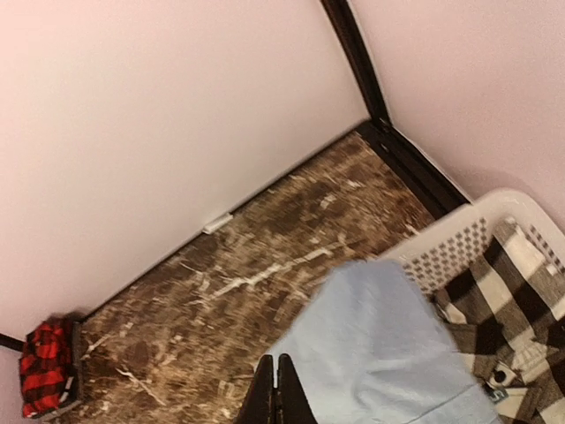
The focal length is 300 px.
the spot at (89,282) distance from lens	60 cm
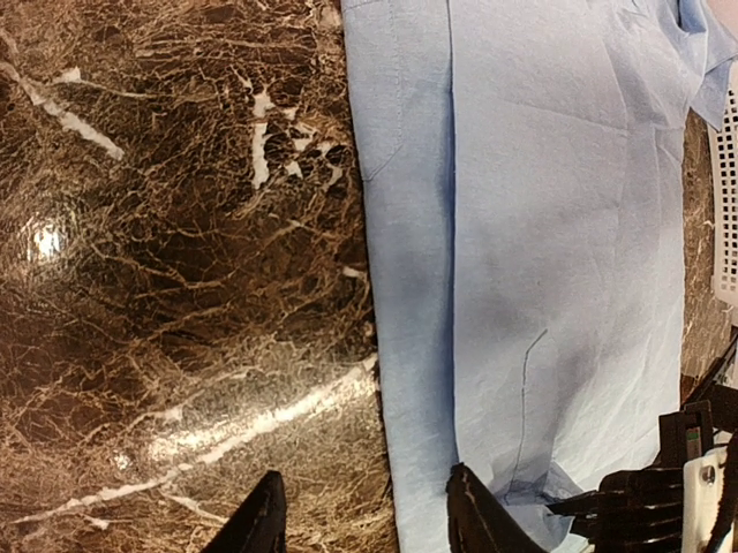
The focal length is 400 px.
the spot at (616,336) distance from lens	25 cm
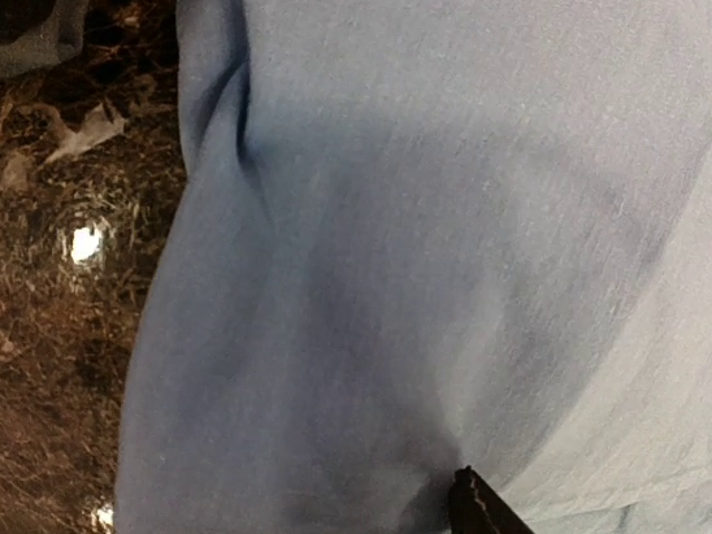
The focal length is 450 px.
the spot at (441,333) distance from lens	9 cm
